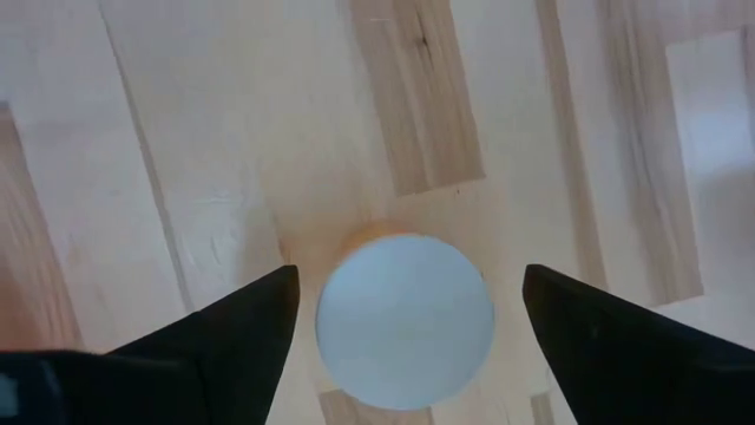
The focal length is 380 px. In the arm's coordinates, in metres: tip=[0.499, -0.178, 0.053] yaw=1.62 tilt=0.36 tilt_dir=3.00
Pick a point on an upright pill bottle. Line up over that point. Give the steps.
Upright pill bottle: at (405, 321)
Spot straight below the gripper: (415, 282)
Error right in the picture ≈ -0.004 m
Error up in the picture ≈ -0.007 m
Picture right, in the arm's axes = (cos(yaw), sin(yaw)) = (cos(1.62), sin(1.62)) = (-0.049, 0.999)
Picture up, in the arm's axes = (-sin(yaw), cos(yaw)) = (-0.999, -0.049)
Move = error right · picture right + error up · picture up = -0.004 · (-0.049, 0.999) + (-0.007) · (-0.999, -0.049) = (0.007, -0.004) m
New position = tip + move = (0.499, -0.178) + (0.007, -0.004) = (0.506, -0.182) m
Length of the move = √(0.007² + (-0.004)²) = 0.008 m
Lined up before moving (within 0.02 m)? 0.008 < 0.02, so yes
